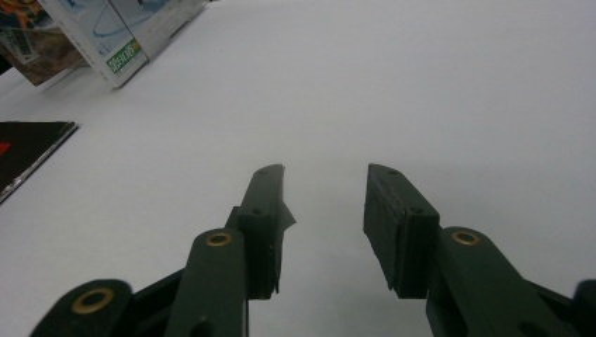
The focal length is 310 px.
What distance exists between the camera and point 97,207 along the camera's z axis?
0.675 ft

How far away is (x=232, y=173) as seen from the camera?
7.59 inches

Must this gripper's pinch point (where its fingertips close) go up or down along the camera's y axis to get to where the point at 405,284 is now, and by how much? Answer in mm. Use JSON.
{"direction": "down", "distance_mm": 22}

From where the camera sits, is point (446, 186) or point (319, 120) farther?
point (319, 120)

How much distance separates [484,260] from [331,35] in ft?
0.824

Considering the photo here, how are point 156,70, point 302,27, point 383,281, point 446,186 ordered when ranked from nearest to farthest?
point 383,281 < point 446,186 < point 302,27 < point 156,70

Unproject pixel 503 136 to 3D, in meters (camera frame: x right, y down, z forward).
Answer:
(0.107, -0.017, 0.158)

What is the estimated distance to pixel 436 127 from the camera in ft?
0.571

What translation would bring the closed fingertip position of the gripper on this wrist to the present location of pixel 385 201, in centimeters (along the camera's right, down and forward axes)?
(1.6, 0.3, -2.8)

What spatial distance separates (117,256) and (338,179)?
133mm

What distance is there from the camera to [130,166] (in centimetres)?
22.6

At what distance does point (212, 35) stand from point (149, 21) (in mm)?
69

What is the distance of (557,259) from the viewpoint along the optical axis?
0.116 meters

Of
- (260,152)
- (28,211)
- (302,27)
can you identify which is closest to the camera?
(260,152)

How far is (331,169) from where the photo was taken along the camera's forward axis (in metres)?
0.174

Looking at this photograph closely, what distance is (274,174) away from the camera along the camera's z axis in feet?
0.319

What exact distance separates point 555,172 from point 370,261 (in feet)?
0.309

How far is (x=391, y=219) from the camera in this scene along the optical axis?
0.263 feet

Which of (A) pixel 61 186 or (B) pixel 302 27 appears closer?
(A) pixel 61 186

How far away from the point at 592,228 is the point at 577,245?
0.033 feet

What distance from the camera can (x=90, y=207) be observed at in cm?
20.7

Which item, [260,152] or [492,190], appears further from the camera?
[260,152]

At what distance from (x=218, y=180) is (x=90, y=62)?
0.211 metres

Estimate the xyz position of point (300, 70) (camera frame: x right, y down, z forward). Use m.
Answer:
(0.002, -0.080, 0.249)

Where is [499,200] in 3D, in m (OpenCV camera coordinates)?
(0.091, 0.014, 0.137)

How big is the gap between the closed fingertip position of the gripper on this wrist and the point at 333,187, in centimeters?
5.4

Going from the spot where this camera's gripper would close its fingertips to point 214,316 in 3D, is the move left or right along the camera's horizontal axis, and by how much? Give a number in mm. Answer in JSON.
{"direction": "left", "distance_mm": 22}
